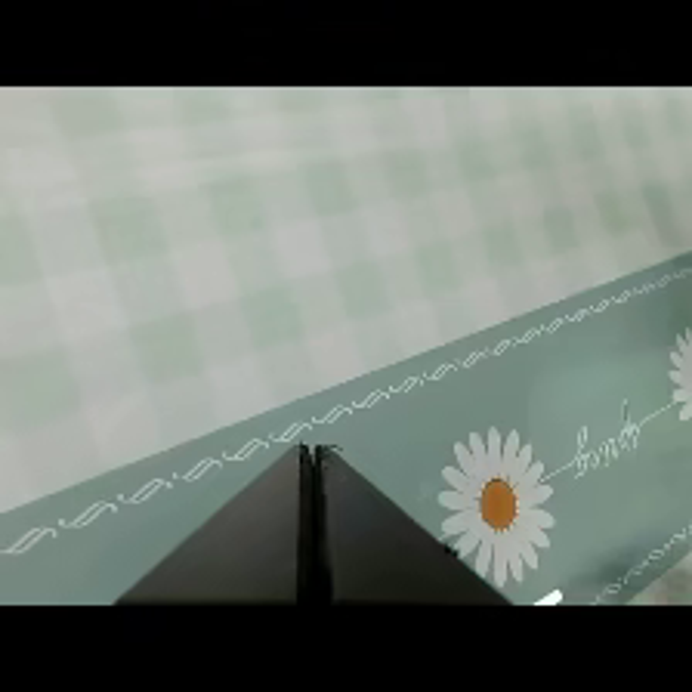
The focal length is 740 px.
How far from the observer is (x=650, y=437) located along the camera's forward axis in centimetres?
68.2

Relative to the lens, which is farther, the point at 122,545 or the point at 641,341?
the point at 641,341

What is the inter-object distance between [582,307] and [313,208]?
28.1cm

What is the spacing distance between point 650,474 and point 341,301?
353 millimetres

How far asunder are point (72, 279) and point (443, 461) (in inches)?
11.44

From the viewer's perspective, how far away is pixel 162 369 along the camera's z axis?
446mm

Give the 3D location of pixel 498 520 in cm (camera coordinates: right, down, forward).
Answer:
(13.5, 12.5, 56.9)

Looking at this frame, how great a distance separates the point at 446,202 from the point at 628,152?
260 mm

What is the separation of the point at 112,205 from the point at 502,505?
1.176 ft

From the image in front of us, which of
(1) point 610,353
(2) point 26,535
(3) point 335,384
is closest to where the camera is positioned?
(2) point 26,535

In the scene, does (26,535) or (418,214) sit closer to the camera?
(26,535)

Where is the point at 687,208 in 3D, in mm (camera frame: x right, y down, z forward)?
(380, -156, 773)

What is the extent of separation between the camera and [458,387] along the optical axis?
0.570m

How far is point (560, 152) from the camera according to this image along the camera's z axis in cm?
67.8

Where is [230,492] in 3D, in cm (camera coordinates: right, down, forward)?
(-5.7, 8.3, 45.8)

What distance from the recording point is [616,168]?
0.718 metres

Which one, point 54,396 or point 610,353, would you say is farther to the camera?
point 610,353

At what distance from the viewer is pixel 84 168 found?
441mm

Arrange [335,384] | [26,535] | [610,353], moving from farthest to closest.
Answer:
[610,353]
[335,384]
[26,535]

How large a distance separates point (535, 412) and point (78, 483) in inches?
14.55

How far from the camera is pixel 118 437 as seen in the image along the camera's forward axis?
16.74 inches

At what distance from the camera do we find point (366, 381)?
525 millimetres

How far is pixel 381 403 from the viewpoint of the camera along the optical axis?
1.736ft
